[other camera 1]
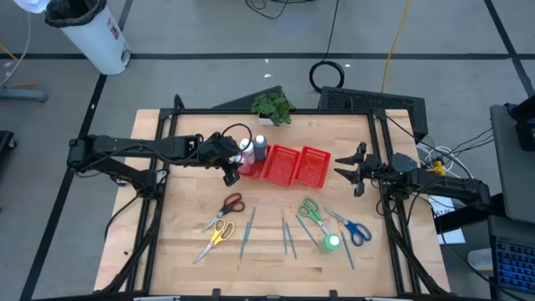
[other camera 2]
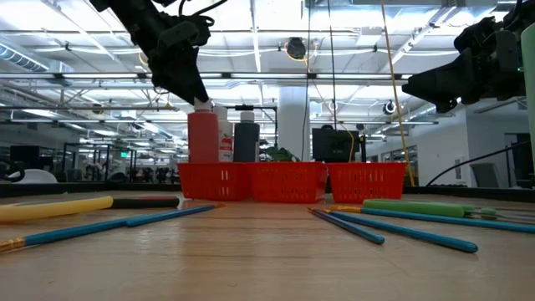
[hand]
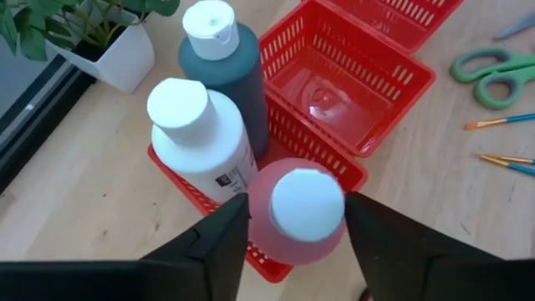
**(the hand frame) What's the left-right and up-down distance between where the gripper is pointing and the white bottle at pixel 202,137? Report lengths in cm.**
4.2 to the left / 1.8 up

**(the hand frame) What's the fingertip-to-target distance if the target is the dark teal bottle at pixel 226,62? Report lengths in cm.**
9.0

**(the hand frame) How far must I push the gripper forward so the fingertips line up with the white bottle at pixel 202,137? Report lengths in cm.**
2.8

